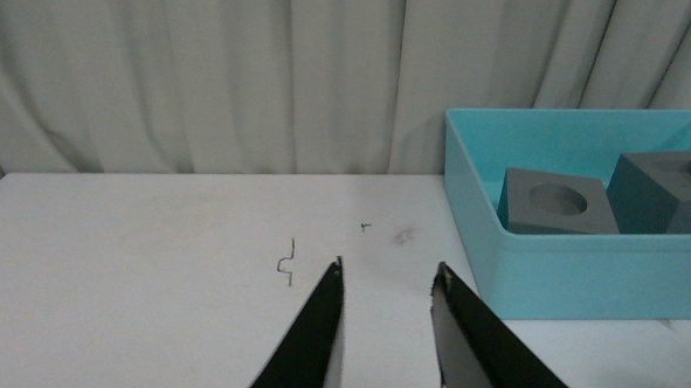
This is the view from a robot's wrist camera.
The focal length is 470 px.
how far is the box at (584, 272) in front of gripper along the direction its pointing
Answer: That'd be 20.3 centimeters.
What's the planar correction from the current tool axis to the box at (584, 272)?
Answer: Go 19.0 centimeters right and 19.0 centimeters down.
